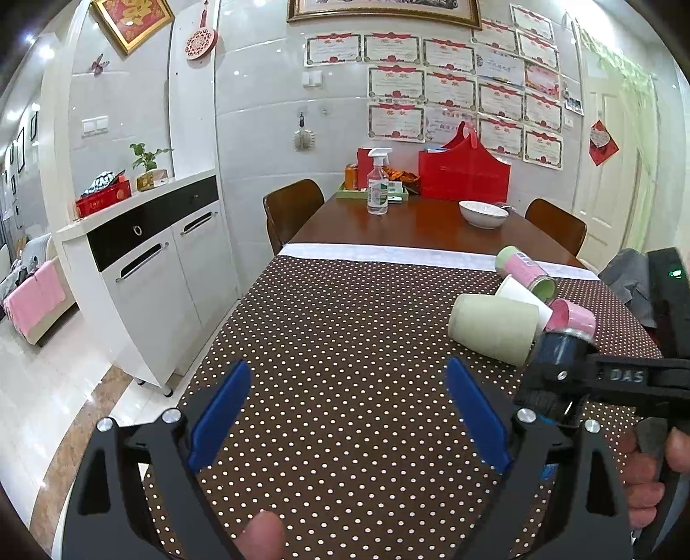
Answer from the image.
Q: How far away from the viewer does the surface at 143,163 sit in cm? Format: JSON
A: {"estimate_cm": 93}
Q: How far is the surface at 245,286 from me, looking through this camera in cm? Format: JSON
A: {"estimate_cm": 171}
Q: Distance of the surface at 400,280 from the lens in cm? Format: JSON
A: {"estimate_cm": 47}
Q: If I'm looking through this camera, how far away is the surface at 296,277 in cm? Format: JSON
A: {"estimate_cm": 48}
Q: Depth estimate for the surface at 382,331, please. (Unit: cm) Format: JSON
A: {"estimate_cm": 35}
Q: Compare the depth of the surface at 292,200 and the surface at 198,133. Which is farther? Format: JSON
A: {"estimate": "surface at 198,133"}
